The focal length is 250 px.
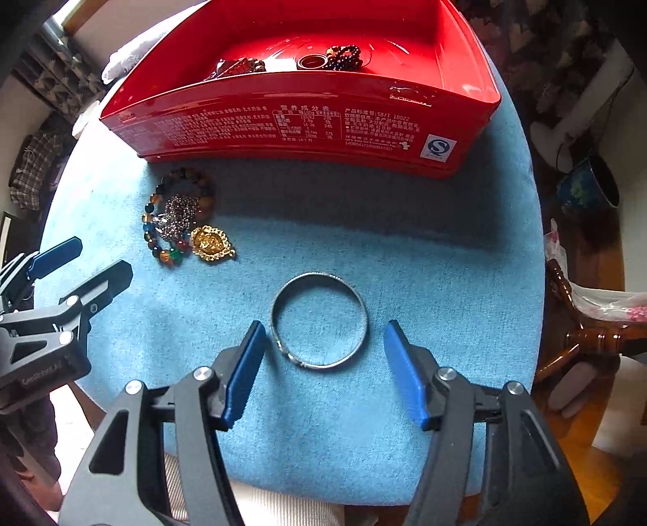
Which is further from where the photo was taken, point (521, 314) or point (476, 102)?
point (521, 314)

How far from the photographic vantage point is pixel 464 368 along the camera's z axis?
4.39 inches

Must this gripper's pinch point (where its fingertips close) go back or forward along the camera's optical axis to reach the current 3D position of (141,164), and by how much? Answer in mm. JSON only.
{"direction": "forward", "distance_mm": 33}

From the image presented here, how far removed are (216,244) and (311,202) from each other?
0.060 m

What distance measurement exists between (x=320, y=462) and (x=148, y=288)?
155 mm

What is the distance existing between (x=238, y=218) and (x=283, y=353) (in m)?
0.082

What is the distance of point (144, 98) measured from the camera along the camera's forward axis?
0.435ft

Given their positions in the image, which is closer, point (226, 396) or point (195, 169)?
point (226, 396)

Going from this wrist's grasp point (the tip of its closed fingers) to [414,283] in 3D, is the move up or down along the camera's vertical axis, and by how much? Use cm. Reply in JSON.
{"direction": "up", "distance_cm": 2.8}

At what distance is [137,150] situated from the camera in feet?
0.458

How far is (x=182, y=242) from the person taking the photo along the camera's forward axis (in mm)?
136

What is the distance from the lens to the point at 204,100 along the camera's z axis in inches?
3.70

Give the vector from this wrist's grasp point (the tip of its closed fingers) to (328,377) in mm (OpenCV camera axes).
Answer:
(1, 21, -11)

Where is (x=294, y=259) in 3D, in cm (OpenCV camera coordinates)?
(-1.6, -0.4, 13.3)

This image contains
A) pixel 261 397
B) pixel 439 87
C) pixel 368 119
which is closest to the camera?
pixel 368 119

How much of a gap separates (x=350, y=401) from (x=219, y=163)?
0.169 metres

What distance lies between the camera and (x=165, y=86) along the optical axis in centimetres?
14.9

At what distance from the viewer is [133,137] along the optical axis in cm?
12.1

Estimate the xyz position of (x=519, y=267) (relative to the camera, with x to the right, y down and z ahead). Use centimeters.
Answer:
(12.0, 0.1, 11.8)

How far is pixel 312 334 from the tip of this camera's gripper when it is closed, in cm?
0.9

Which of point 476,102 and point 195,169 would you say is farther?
point 195,169

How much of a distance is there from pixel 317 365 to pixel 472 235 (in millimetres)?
112

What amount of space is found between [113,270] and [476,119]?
198mm

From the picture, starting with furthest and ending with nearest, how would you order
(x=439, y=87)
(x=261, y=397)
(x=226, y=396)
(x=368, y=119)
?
(x=439, y=87)
(x=261, y=397)
(x=368, y=119)
(x=226, y=396)

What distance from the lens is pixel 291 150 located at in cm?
13.4

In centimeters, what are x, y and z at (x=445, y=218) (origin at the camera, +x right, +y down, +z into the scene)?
(6.9, -2.7, 12.8)

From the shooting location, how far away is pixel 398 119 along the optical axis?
94 millimetres
